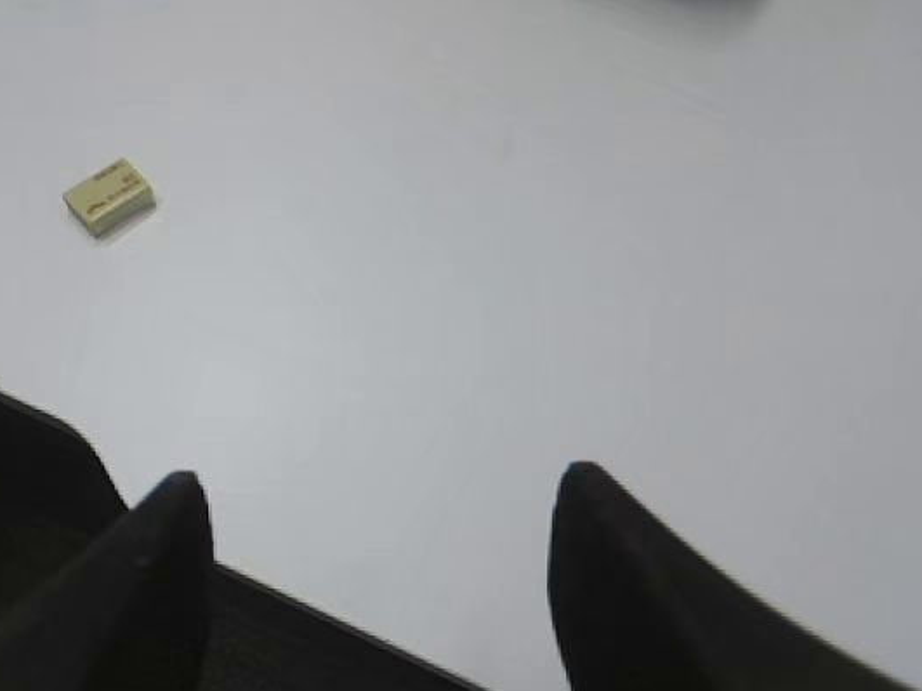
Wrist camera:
- How wide do my fingers need to spread to hold the eraser?
- Approximately 3.2 cm
- The eraser — depth?
- Approximately 36.8 cm
